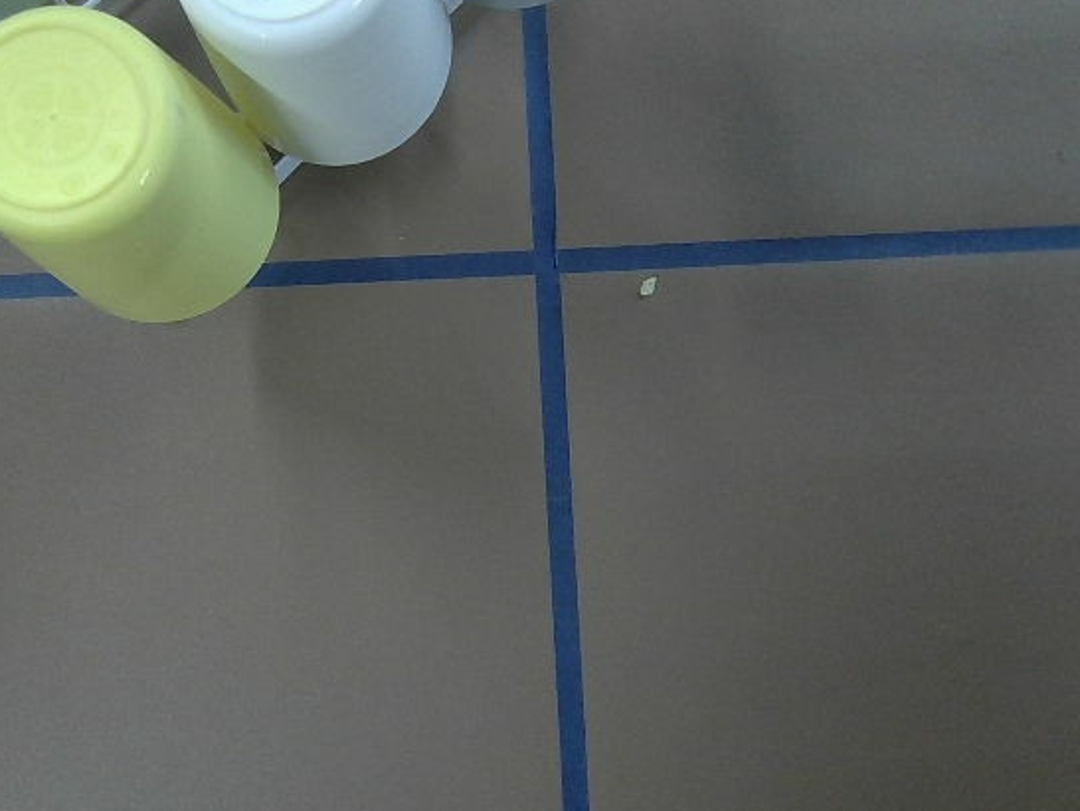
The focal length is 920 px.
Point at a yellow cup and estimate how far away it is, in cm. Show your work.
Position in the image: (84, 143)
Opposite edges: (32, 257), (186, 71)
Span in the image = sqrt((186 - 32)^2 + (257 - 71)^2) = 241 px
Real span ≈ 5.8 cm
Depth = focal length * real span / span in the image = 920 * 5.8 / 241 = 22.1 cm
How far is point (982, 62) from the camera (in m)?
0.36
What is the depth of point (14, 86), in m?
0.21
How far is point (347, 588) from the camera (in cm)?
35.3
